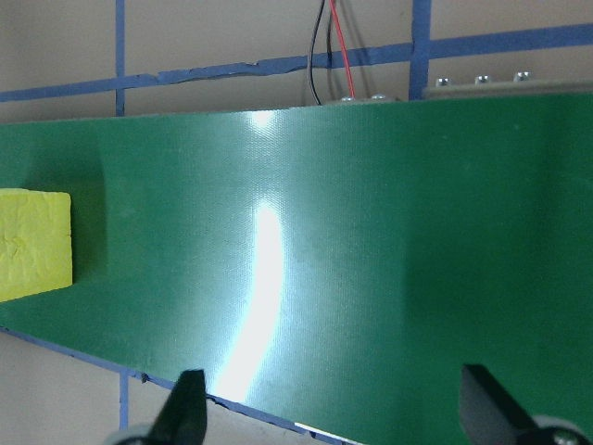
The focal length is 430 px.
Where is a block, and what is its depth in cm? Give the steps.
Location: (32, 243)
Opposite edges: (36, 191), (36, 293)
Size in the image = 293 − 191 = 102 px
True size ≈ 6.2 cm
Depth = focal length × true size ÷ size in the image = 430 × 6.2 ÷ 102 = 26.1 cm
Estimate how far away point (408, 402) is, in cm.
18.1
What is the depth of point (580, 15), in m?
0.202
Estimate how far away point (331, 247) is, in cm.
19.3
